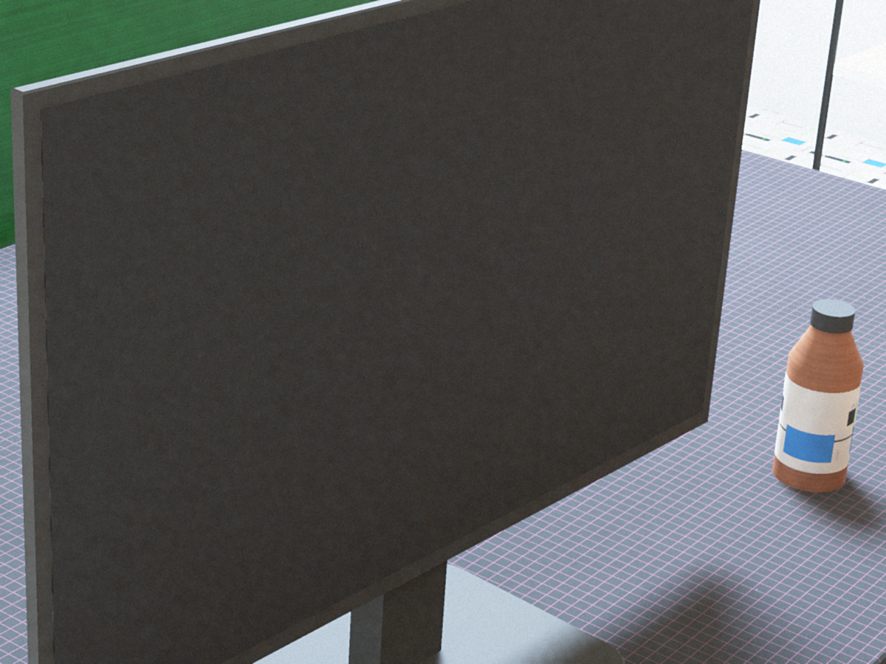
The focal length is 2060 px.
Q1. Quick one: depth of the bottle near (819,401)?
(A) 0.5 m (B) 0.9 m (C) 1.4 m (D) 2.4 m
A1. (C)

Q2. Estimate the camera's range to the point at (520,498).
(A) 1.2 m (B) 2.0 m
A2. (A)

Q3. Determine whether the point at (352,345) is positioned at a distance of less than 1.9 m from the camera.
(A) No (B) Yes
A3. (B)

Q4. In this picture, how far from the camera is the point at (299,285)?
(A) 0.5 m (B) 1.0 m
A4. (B)

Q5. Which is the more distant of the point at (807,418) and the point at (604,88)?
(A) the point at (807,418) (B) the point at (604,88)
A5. (A)

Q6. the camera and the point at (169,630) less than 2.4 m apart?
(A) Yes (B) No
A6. (A)

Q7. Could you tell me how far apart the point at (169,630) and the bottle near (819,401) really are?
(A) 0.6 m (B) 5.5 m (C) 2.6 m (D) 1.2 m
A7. (A)

